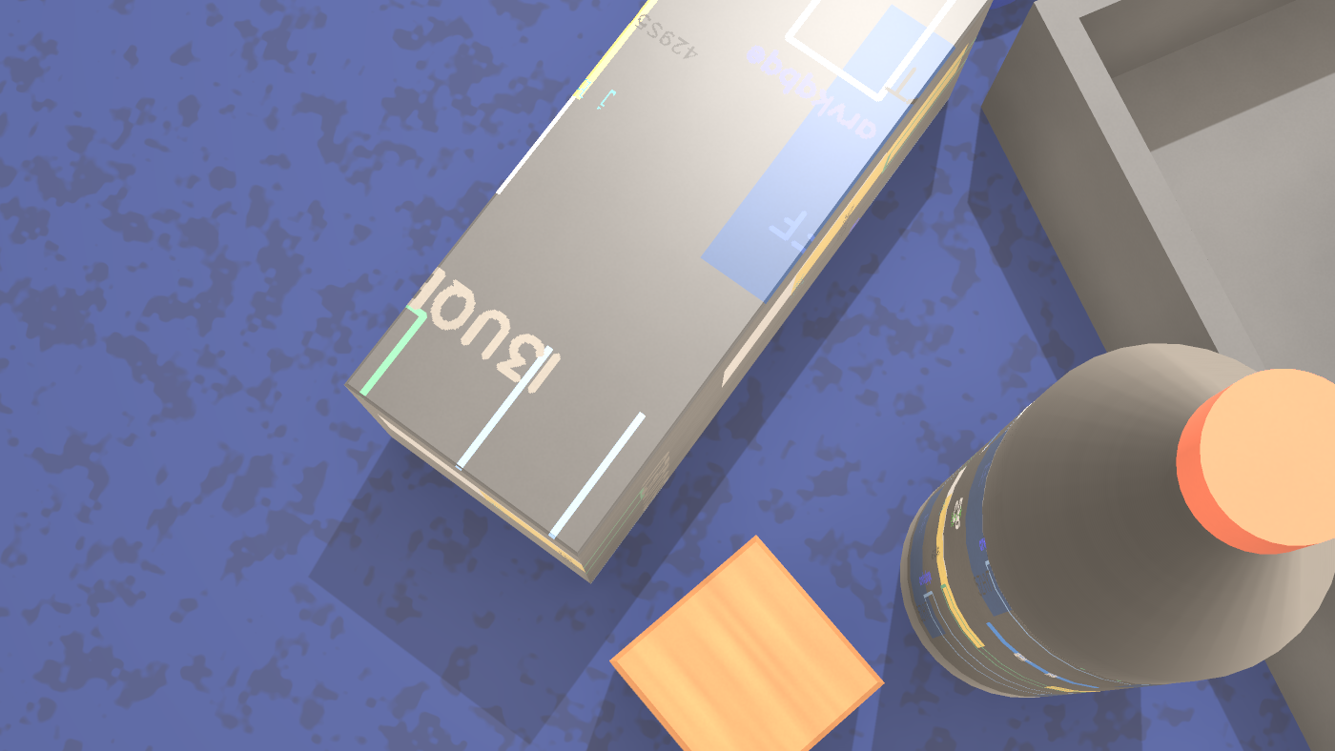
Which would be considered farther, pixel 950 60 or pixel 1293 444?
pixel 950 60

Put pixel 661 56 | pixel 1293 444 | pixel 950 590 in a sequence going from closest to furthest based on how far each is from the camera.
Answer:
pixel 1293 444 → pixel 950 590 → pixel 661 56

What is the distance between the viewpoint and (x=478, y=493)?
0.45 metres

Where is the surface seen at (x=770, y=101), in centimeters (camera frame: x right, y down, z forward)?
(2.7, -7.2, 43.4)

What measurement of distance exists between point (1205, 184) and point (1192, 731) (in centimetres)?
16.5

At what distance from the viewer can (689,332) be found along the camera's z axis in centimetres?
42.0

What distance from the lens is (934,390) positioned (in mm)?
494

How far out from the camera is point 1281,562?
30.0 centimetres

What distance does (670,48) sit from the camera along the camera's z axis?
0.44 meters

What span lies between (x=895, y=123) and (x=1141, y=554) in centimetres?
16.4

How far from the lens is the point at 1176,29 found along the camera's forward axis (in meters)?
0.49

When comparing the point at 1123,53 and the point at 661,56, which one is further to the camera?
the point at 1123,53

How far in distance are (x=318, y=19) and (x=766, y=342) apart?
17.6 cm

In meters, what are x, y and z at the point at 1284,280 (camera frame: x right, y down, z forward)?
(0.188, -0.029, 0.499)

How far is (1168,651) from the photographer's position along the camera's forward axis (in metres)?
0.32

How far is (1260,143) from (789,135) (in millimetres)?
170

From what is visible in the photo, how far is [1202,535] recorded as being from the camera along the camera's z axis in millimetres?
294
